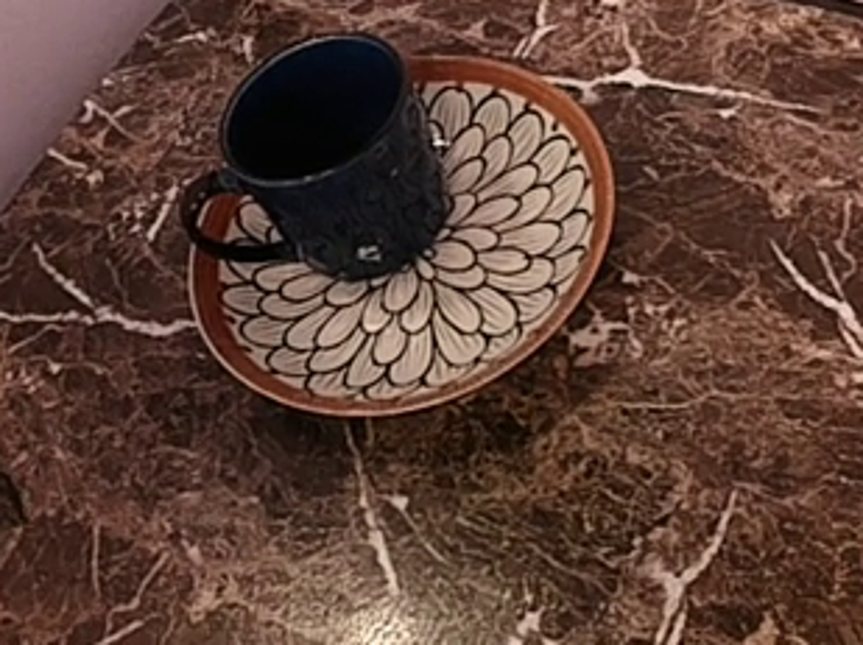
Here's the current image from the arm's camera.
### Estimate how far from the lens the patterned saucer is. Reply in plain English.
43.1 cm, roughly.

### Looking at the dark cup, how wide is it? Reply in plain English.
Approximately 9.4 cm.

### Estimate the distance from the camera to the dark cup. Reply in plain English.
Depth: 43.8 cm.

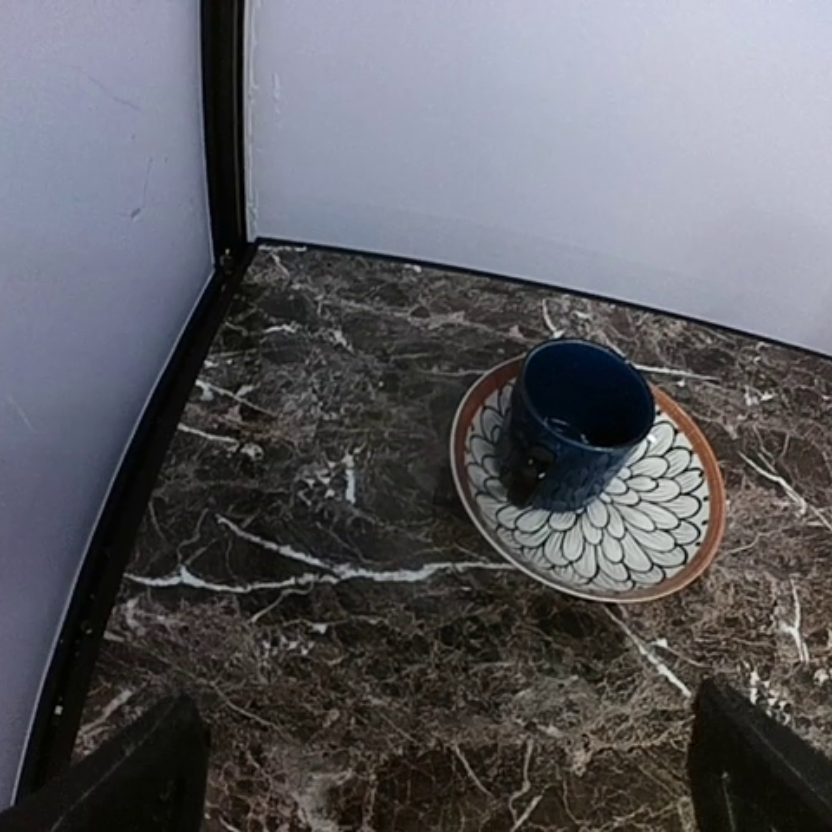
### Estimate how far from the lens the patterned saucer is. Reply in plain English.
39.6 cm, roughly.

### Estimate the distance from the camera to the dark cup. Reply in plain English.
Depth: 40.7 cm.

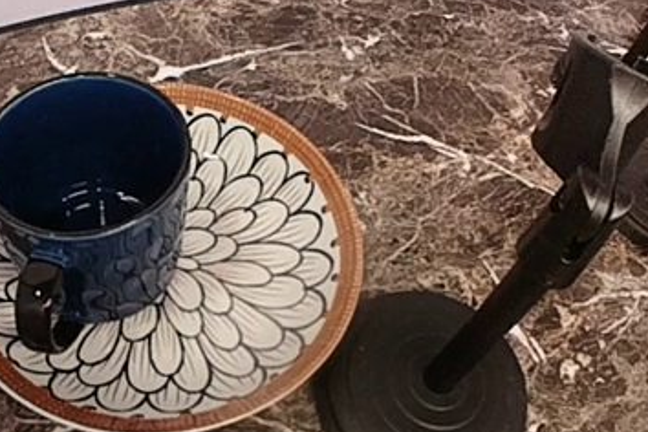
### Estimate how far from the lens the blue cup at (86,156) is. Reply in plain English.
28.7 cm, roughly.

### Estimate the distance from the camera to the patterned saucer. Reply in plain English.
Depth: 31.5 cm.

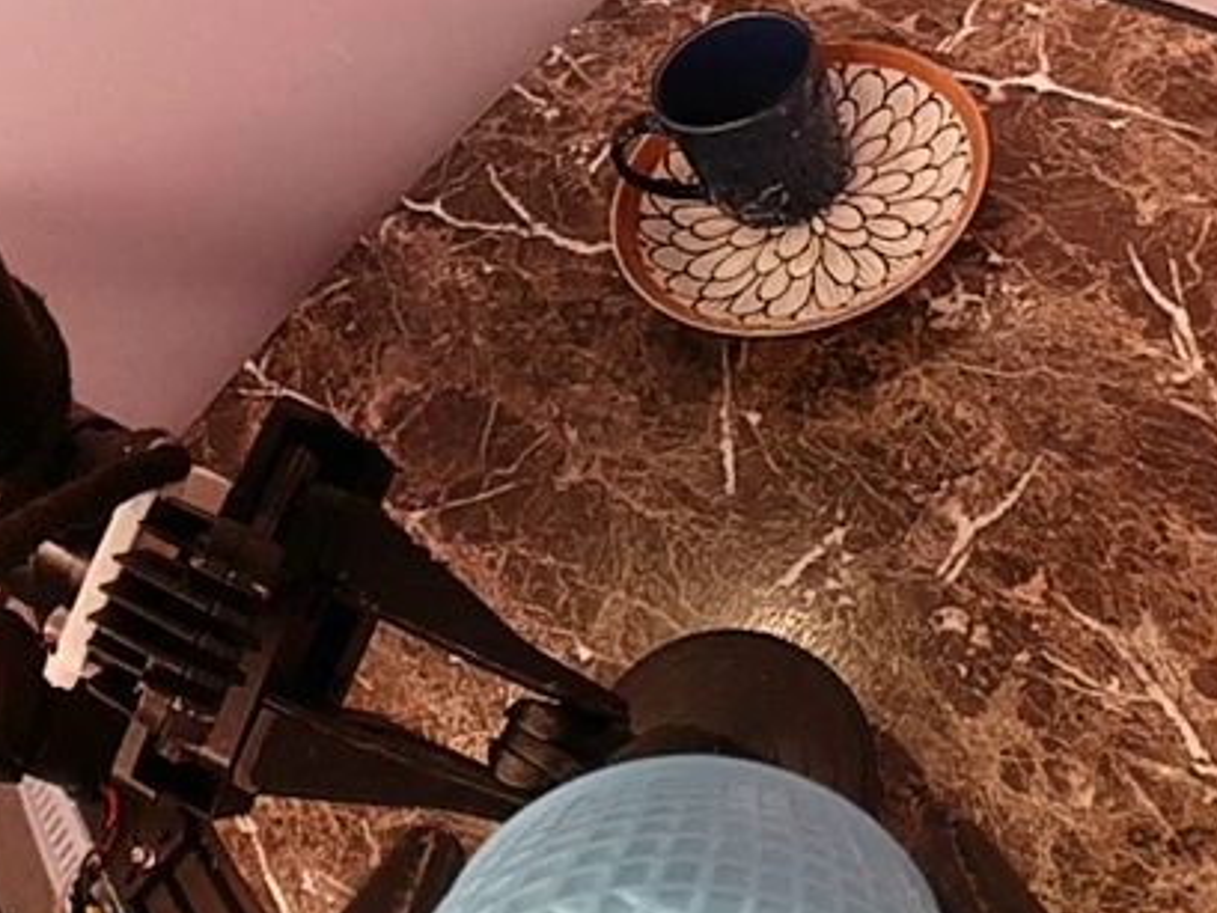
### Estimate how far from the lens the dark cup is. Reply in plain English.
48.5 cm, roughly.

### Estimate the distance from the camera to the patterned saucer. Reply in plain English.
Depth: 53.6 cm.

